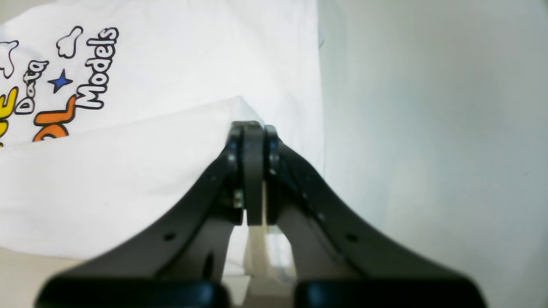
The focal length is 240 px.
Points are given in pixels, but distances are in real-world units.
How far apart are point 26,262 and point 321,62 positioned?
311 mm

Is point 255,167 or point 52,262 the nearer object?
point 255,167

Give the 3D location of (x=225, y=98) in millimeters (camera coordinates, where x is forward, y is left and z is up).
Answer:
(209, 44, 50)

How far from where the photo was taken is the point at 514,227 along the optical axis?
0.147 m

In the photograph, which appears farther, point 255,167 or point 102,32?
point 102,32

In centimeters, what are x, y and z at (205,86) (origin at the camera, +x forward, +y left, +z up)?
(21.6, 6.3, 6.3)

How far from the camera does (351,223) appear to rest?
0.209 feet

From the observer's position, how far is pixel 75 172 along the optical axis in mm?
207

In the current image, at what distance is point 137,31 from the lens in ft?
0.810

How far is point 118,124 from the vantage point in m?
0.219

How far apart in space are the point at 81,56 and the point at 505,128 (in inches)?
15.35

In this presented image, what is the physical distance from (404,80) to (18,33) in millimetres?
431

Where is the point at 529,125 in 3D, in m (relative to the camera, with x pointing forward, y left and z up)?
(0.159, -0.176, 0.020)

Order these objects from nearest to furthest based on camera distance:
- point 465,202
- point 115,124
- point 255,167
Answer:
point 255,167 < point 465,202 < point 115,124

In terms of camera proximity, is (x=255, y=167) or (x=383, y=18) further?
(x=383, y=18)

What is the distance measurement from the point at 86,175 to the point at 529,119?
347 mm

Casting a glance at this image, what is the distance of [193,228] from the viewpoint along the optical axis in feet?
0.205

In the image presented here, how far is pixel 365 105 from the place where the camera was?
0.607 ft

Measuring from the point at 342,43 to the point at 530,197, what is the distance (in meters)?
0.171

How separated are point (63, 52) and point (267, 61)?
0.233 meters

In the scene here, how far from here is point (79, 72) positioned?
245 mm

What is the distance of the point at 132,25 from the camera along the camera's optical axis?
0.822 feet

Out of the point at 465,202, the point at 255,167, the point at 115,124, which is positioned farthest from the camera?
the point at 115,124
